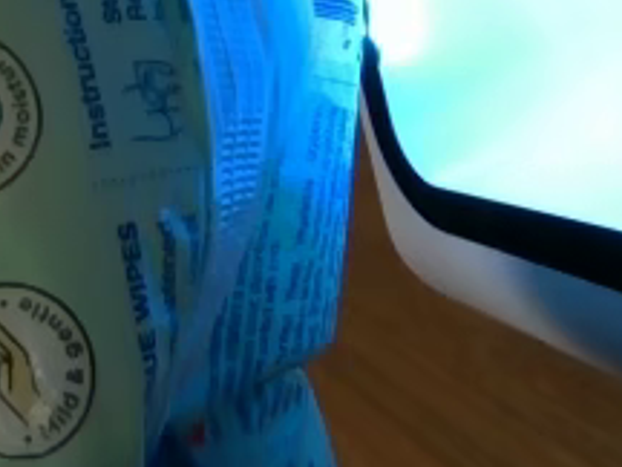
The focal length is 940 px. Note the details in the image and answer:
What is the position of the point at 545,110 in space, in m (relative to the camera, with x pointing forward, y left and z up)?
(0.105, -0.023, 0.013)

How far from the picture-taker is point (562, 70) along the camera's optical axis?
10.0 centimetres

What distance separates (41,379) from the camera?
6.9 centimetres

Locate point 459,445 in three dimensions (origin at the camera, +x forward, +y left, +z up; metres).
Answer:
(0.260, -0.035, -0.052)

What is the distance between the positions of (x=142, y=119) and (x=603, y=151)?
4.6cm

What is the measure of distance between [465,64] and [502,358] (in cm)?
13.5

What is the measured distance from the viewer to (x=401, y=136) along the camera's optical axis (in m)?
0.138

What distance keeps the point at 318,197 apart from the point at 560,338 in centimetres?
3.2

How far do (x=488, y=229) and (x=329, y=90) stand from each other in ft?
0.102

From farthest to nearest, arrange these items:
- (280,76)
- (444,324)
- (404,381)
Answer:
1. (404,381)
2. (444,324)
3. (280,76)

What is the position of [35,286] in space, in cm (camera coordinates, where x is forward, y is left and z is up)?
(6.9, 2.1, -0.4)

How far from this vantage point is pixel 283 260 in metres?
0.103

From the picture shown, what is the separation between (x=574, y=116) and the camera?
10.0cm

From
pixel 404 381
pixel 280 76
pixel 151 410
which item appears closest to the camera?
pixel 151 410

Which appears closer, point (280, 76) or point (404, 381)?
point (280, 76)

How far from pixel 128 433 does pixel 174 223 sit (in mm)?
17

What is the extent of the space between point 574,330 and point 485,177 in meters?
0.020

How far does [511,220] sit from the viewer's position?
118mm

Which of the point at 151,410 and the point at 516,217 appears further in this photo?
the point at 516,217

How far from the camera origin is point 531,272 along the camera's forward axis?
116mm

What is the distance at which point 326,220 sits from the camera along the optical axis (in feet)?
0.355

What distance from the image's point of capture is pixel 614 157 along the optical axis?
96 mm

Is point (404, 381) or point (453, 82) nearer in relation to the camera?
point (453, 82)
